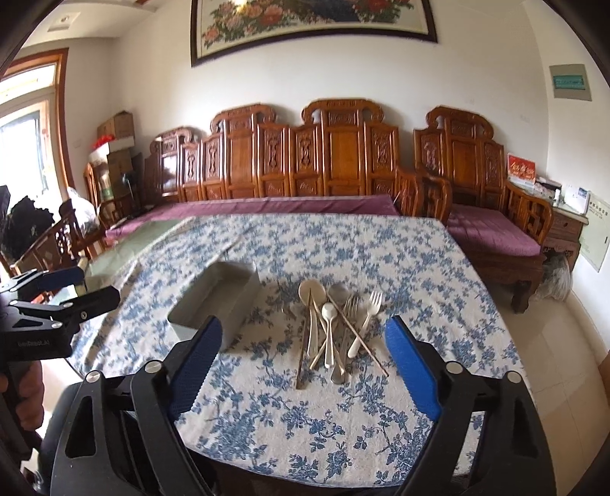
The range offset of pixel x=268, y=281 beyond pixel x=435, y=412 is 0.477m.
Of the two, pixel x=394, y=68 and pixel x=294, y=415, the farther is pixel x=394, y=68.
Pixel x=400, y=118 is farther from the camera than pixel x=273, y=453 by 1.012m.
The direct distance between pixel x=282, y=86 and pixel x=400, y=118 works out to 0.807m.
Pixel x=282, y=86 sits 1.279m from the camera.
